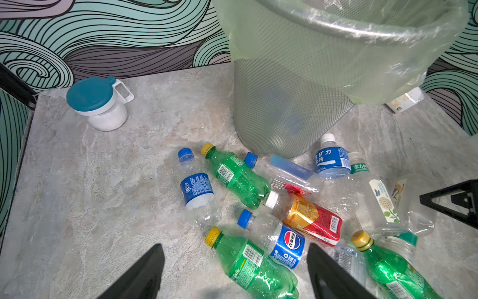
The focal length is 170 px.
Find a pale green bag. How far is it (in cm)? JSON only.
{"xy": [297, 90], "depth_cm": 21.6}
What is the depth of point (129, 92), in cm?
41.9
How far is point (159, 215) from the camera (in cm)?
33.2
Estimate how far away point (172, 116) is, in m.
0.43
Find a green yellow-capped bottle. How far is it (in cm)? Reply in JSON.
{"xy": [248, 261], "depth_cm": 25.7}
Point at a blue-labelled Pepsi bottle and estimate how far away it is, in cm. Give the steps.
Location: (279, 240)
Opposite edges: (270, 255), (288, 226)
Size in pixels = sqrt((288 - 270)**2 + (255 - 226)**2) = 34 px
Actual size ~ 5.5 cm
Distance from the camera = focal length * actual size / size in pixels = 170 * 5.5 / 34 = 27.5 cm
